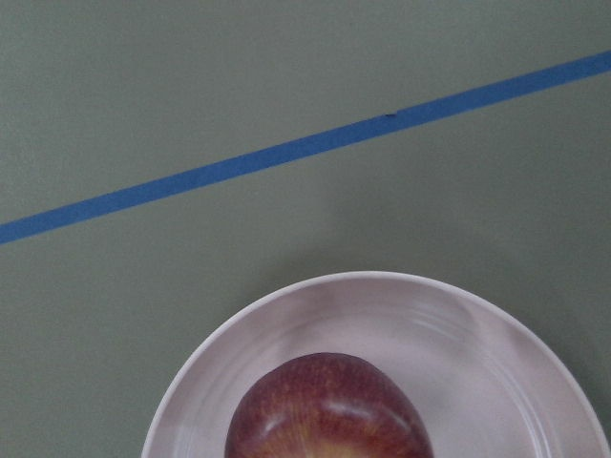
### Guess how far the point at (177, 181) is from the lens. No need to be exact.
9 inches.

### which of the point at (171, 161) and the point at (268, 406) does the camera see from farther away
The point at (171, 161).

### Does the camera see the point at (35, 170) at a greater distance than the point at (323, 285)?
Yep.

### In this image, is the point at (290, 354) over 4 inches away from the camera?
Yep.

